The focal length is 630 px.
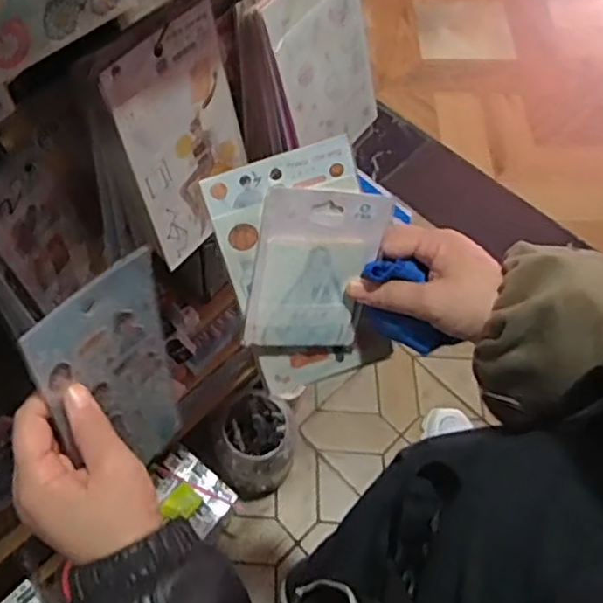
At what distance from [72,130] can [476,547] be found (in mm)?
333

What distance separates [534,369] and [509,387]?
2.3 cm

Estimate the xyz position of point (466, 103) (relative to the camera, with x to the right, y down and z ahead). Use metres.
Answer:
(0.415, -0.524, 1.688)

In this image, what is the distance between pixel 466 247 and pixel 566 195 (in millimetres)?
1266

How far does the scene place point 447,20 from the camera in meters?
1.794

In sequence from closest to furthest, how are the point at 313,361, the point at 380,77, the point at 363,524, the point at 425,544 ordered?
the point at 425,544
the point at 363,524
the point at 313,361
the point at 380,77

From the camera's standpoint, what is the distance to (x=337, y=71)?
50.5 centimetres

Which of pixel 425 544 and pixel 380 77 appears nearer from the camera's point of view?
pixel 425 544

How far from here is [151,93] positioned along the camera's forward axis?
39.3 centimetres

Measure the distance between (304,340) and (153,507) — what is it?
0.583ft

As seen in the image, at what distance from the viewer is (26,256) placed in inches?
16.71

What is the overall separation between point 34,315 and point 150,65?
214mm

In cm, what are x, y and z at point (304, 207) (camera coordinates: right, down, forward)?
(0.0, -6.5, 42.5)

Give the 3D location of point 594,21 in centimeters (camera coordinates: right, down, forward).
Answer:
(79.1, -78.5, 182.2)

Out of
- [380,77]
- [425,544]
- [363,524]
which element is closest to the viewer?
[425,544]

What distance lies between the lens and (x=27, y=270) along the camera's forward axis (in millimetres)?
431

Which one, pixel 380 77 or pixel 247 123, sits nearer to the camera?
pixel 247 123

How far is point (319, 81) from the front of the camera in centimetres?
49.4

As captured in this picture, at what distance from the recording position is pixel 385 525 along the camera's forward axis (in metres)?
0.419

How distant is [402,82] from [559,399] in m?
1.433

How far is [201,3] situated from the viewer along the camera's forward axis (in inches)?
15.41

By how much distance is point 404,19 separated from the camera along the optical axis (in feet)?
5.826

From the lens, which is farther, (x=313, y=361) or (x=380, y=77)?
(x=380, y=77)
